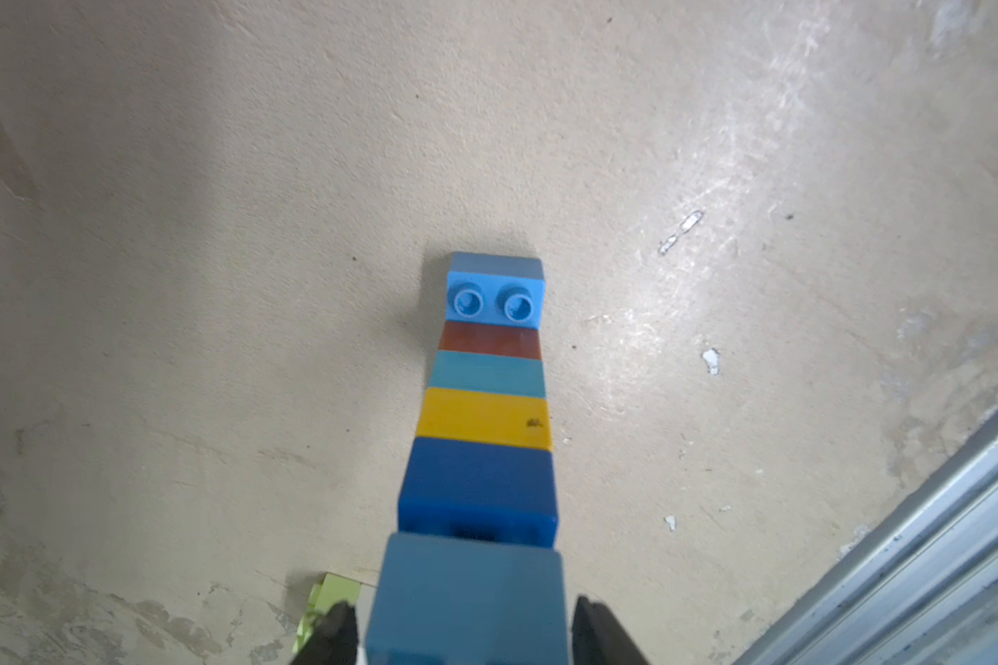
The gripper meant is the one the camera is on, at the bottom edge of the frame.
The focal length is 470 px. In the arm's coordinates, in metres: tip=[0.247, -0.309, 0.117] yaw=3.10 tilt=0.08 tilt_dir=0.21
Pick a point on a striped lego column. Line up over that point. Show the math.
Striped lego column: at (481, 420)
Where the gripper would land: (473, 626)
Error right in the image ~ 0.000 m
Error up in the image ~ 0.026 m
Image right, in the arm's axes = (cos(yaw), sin(yaw)) = (cos(3.10), sin(3.10)) = (-0.999, 0.042)
Image up, in the arm's axes = (-sin(yaw), cos(yaw)) = (-0.042, -0.999)
Move = error right * image right + error up * image up = 0.000 * (-0.999, 0.042) + 0.026 * (-0.042, -0.999) = (-0.001, -0.026) m
Goal = tip + move = (0.247, -0.309) + (-0.001, -0.026) = (0.246, -0.335) m
Distance to move = sqrt((-0.001)**2 + (-0.026)**2) = 0.026 m
Lined up before the move (within 0.02 m)? 0.026 >= 0.02, so no
